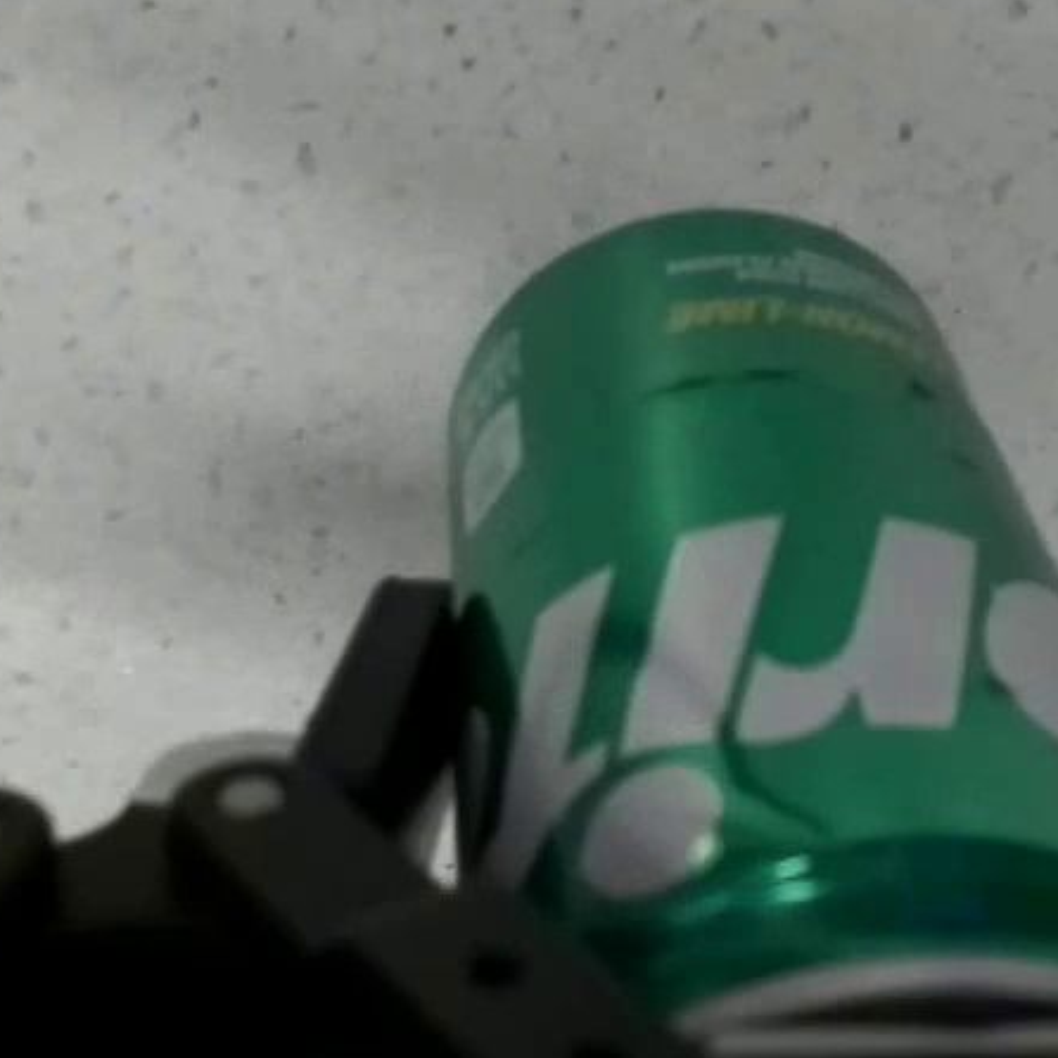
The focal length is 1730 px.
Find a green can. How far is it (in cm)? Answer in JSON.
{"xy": [814, 795], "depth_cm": 11.9}
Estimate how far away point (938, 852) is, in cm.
11.5
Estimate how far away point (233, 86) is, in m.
0.214
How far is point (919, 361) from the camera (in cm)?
16.6
